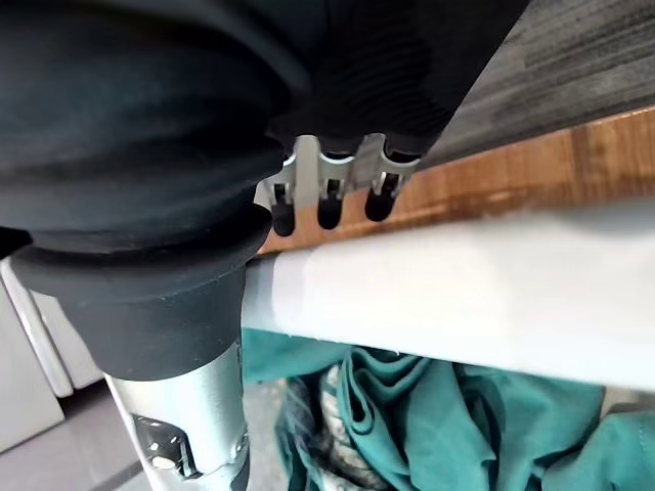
Q: Which lies at a shorter distance from the camera: point <332, 429> or point <419, 108>?
A: point <419, 108>
Q: hey which is further back, point <174, 80> or point <212, 354>
A: point <212, 354>
Q: how far apart point <332, 429> and point <290, 260>
In meters, please.
A: 0.146
